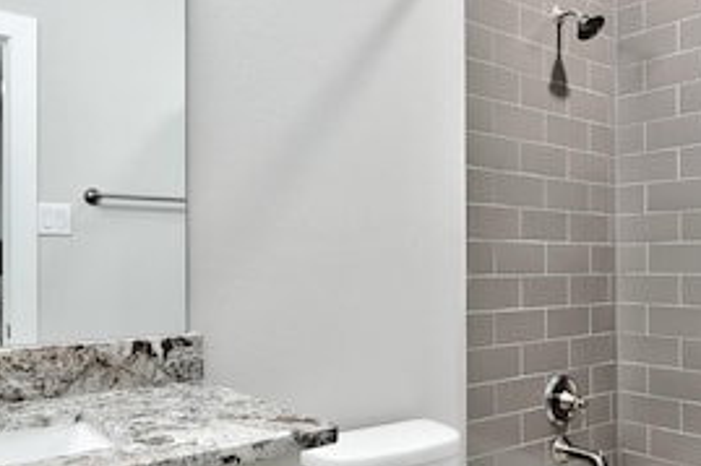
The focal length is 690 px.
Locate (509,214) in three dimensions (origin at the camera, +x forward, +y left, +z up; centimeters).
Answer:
(213, -51, 6)

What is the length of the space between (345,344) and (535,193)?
0.87m

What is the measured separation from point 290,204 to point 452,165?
1.80ft

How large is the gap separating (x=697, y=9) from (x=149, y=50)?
175 cm

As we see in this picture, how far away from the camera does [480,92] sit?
82.1 inches

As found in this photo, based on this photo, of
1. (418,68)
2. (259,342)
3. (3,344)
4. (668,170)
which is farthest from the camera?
(668,170)

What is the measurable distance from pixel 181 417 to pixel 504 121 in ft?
4.61

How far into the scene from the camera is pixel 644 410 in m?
2.32

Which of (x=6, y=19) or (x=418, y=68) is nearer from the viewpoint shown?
(x=6, y=19)

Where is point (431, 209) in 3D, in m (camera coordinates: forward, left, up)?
(1.93, -0.24, 0.06)

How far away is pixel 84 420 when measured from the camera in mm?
1167

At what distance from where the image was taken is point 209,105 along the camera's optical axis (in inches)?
61.9

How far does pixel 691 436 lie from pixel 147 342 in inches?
70.0

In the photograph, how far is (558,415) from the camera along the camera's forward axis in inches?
84.3

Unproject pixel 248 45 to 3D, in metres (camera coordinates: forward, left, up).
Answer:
(1.63, 0.23, 0.43)

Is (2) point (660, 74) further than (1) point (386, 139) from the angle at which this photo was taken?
Yes

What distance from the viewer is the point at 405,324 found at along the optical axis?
187 centimetres

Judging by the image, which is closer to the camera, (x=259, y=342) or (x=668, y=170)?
(x=259, y=342)

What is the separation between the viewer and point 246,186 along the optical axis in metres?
1.62

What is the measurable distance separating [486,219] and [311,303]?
0.66 meters

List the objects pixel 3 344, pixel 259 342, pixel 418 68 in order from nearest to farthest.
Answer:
1. pixel 3 344
2. pixel 259 342
3. pixel 418 68

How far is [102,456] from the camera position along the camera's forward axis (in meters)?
0.91

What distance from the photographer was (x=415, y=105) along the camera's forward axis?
6.27ft
